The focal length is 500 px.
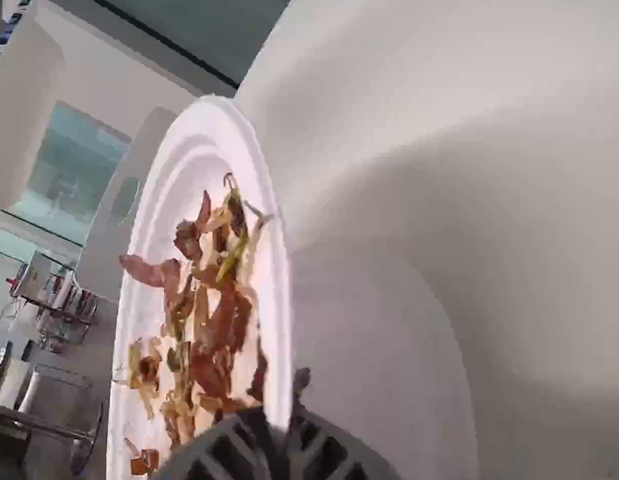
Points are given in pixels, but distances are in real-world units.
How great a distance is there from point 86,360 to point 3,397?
103.0 cm

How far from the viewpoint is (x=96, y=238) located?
3.383ft

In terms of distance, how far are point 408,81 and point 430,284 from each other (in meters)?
0.153

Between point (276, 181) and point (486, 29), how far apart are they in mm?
206

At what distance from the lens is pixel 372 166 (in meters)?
0.302

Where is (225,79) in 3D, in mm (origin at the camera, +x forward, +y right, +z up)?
(1264, -210, 417)

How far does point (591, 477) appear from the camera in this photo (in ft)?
0.421

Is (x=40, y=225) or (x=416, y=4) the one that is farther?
(x=40, y=225)

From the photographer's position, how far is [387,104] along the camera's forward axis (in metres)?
0.321

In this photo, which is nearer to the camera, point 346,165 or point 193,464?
point 193,464

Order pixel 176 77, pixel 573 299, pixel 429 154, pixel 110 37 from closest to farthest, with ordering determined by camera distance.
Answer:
pixel 573 299, pixel 429 154, pixel 110 37, pixel 176 77

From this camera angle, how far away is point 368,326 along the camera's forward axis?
0.762 feet

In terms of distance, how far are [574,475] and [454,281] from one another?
0.091 metres

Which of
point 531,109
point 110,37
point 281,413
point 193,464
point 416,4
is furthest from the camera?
point 110,37

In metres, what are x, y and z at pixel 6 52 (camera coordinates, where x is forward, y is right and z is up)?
(0.269, -0.176, 0.113)

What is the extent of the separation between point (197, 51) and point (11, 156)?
0.984 meters

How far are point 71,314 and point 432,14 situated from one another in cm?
524.8

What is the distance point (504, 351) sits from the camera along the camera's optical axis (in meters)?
0.171

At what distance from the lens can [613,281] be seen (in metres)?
0.152

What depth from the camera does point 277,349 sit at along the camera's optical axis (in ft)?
0.382

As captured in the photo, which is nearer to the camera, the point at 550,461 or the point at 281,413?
the point at 281,413

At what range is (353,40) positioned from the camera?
16.42 inches

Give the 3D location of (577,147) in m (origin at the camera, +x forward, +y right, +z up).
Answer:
(0.186, 0.102, 0.036)
